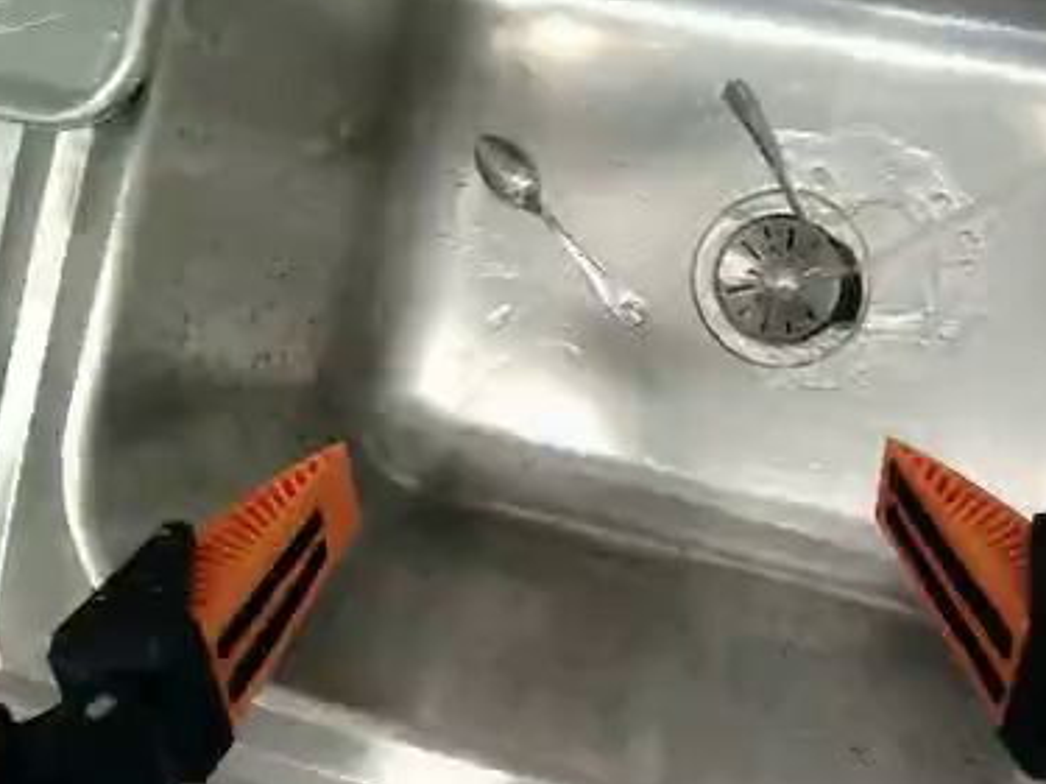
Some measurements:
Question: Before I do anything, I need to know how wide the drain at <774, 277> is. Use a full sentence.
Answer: The breadth of the drain at <774, 277> is about 10.5 cm.

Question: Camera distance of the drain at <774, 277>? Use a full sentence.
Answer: From where the picture was taken, the drain at <774, 277> is about 43.2 cm away.

